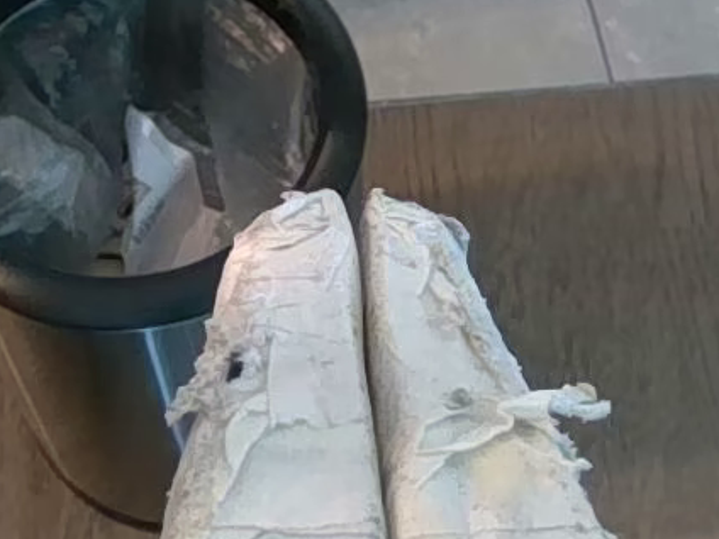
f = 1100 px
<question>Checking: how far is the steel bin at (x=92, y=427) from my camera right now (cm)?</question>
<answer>Depth: 55.7cm.</answer>
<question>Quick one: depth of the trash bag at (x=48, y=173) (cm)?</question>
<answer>It's about 49.9cm away.</answer>
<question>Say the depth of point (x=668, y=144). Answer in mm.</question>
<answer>It's about 873mm away.</answer>
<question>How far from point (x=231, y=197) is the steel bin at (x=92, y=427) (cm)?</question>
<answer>Best guess: 13.9cm.</answer>
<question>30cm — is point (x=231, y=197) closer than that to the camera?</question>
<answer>No.</answer>
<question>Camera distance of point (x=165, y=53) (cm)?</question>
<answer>Around 55.5cm.</answer>
